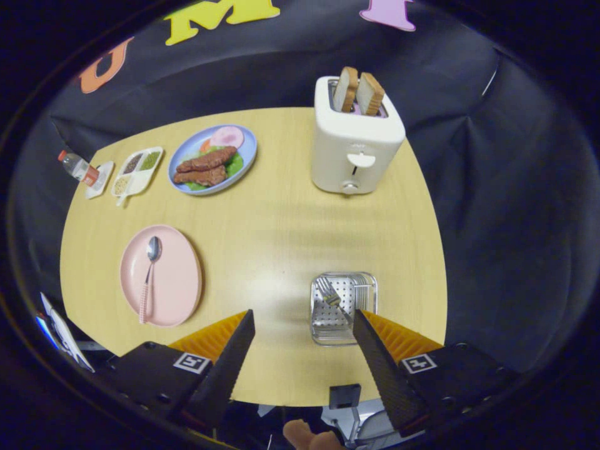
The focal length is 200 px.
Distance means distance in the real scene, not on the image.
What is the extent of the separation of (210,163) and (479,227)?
2.878ft

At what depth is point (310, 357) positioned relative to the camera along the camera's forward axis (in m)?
0.256

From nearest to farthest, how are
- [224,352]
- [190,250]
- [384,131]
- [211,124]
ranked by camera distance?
1. [224,352]
2. [384,131]
3. [190,250]
4. [211,124]

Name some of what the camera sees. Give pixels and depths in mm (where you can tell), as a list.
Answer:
- divided condiment tray (137,170)
- wire cutlery holder (343,306)
- spoon (149,275): 297 mm
- pink plate (177,294): 287 mm
- small bottle (79,167)
- white toaster (355,147): 243 mm

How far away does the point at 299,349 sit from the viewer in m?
0.263

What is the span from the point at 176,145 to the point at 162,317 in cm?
47.0

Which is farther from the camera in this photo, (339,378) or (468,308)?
(468,308)

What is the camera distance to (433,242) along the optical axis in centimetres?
33.6

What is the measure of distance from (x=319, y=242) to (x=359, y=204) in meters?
0.114

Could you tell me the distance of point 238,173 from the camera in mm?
347

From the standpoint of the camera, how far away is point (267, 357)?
0.254m

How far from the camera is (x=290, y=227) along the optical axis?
1.131ft

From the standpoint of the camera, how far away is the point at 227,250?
1.070 ft

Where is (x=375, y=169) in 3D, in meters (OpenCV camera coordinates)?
(0.116, -0.100, 0.285)

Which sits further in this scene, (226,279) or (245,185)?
(245,185)

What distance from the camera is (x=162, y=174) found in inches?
15.35

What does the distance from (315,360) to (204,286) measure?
233mm

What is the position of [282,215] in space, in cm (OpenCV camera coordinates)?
(-3.0, -2.0, 35.3)
